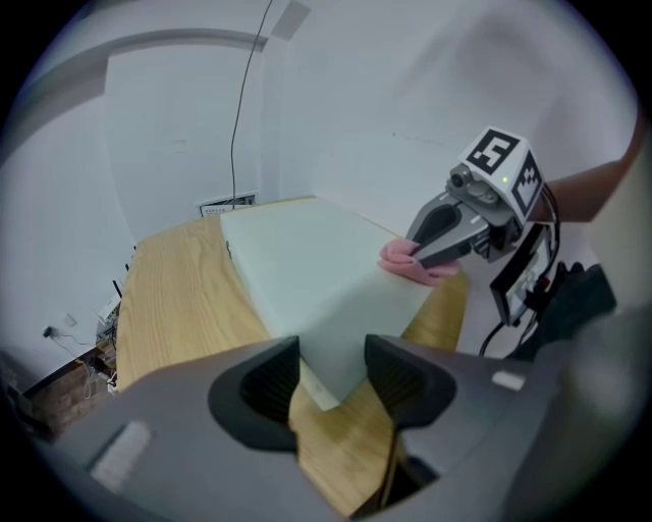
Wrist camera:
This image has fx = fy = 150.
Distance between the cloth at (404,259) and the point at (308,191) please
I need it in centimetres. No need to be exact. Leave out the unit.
57

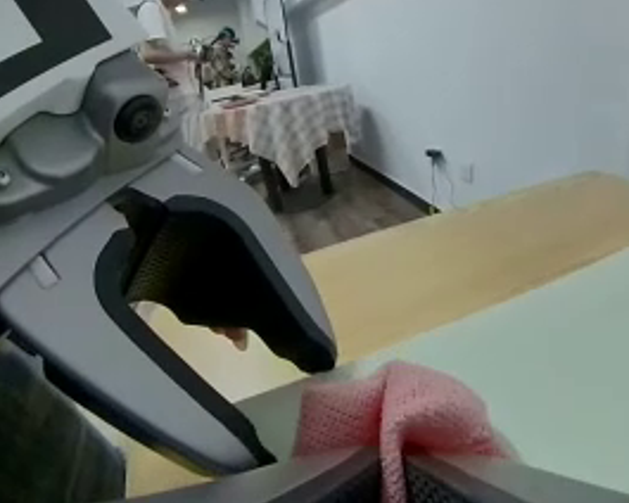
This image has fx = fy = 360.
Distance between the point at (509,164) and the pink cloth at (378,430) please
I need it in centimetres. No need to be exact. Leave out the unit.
136

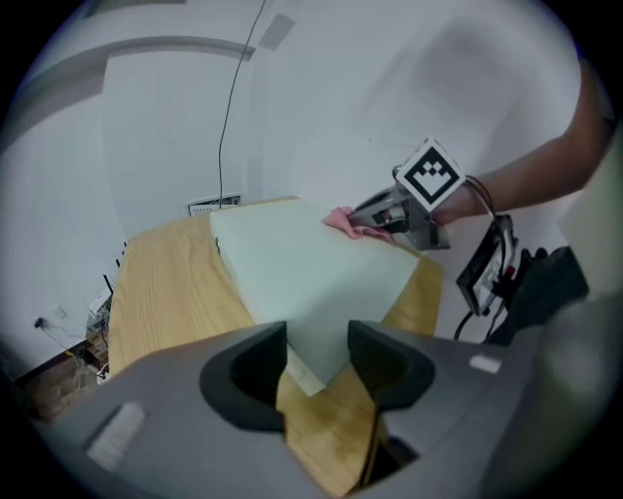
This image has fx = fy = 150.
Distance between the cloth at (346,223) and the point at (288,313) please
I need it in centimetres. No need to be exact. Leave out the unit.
19

